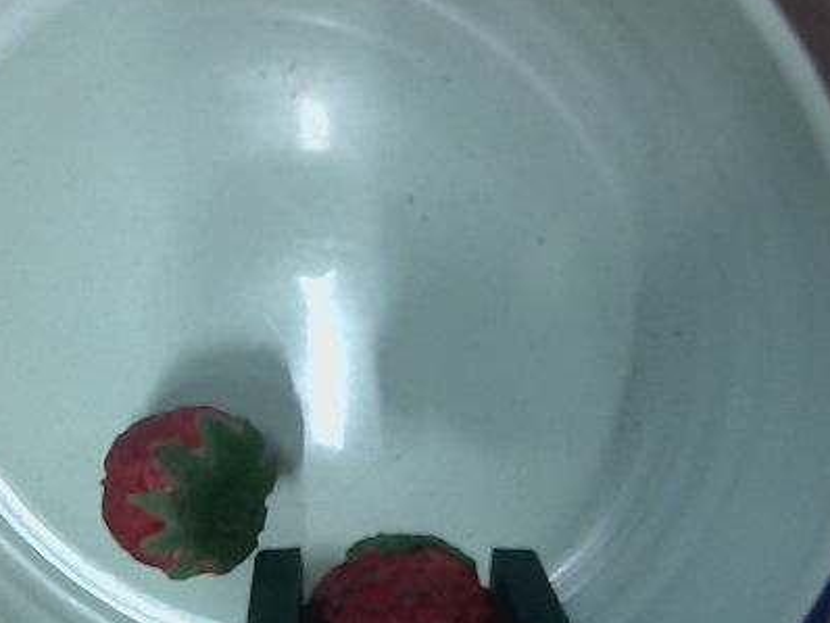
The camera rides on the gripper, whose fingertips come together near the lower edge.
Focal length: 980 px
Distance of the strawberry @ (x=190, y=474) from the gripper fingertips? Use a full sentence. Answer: The strawberry @ (x=190, y=474) is located 4.2 cm from the end effector's fingertips.
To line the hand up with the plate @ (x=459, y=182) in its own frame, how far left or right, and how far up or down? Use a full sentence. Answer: The in-plane displacement from the gripper axis to the plate @ (x=459, y=182) amounts to 0.9 cm right and 6.9 cm up.
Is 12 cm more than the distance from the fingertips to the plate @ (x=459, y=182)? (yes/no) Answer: Yes
